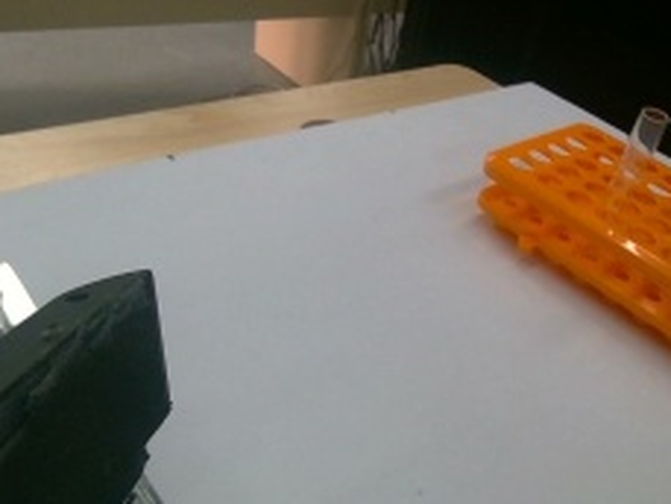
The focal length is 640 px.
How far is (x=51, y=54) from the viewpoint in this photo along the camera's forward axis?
2.135 meters

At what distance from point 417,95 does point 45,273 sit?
40.9 cm

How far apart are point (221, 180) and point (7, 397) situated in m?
0.371

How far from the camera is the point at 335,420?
0.282 meters

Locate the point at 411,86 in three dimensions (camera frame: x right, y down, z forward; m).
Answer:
(0.079, -0.168, 0.650)

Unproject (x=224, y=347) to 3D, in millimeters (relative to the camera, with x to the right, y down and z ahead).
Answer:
(-52, 46, 311)

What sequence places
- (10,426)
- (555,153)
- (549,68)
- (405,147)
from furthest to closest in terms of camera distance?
(549,68), (405,147), (555,153), (10,426)

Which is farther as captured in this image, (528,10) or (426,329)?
(528,10)

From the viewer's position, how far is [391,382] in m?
0.303

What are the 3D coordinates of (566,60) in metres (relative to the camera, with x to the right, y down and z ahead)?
(0.487, -0.404, 1.306)

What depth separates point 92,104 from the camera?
1906 millimetres

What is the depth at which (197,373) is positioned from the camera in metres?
0.296

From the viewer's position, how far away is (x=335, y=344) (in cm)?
32.0

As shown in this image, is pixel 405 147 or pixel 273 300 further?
pixel 405 147

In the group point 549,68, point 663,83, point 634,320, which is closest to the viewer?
point 634,320

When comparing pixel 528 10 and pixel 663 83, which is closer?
pixel 663 83

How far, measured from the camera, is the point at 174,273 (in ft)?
1.146

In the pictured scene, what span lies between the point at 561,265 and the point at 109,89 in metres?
1.849

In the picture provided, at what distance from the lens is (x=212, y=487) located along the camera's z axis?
0.250 meters

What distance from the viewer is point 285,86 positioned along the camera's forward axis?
215.6 cm

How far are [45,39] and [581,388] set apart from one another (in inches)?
90.96

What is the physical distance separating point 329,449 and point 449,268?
0.504ft

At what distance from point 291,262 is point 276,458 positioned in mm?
132
